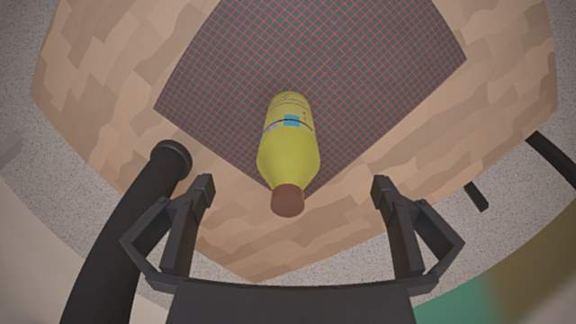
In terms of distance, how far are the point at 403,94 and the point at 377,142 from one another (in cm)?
10.1

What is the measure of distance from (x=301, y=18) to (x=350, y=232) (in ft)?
1.595

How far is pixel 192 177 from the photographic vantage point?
1.515 ft

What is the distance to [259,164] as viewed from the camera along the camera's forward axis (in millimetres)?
244

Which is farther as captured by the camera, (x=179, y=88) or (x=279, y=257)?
(x=279, y=257)

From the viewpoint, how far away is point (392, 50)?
312 mm

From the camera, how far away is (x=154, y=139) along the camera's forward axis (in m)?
0.409

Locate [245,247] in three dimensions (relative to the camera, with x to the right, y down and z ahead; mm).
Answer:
(-115, 230, 595)

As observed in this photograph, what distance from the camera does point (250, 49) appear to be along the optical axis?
319mm

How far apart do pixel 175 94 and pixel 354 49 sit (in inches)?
11.83

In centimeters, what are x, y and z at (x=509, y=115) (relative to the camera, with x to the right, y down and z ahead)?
(50.9, -10.6, 35.5)

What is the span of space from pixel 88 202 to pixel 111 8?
2.502 m

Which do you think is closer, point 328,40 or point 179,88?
point 328,40

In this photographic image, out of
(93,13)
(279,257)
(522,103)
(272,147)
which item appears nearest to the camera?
(272,147)

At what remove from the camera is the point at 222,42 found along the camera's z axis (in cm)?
31.2

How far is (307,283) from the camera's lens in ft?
8.021

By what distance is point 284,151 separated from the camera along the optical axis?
0.225m
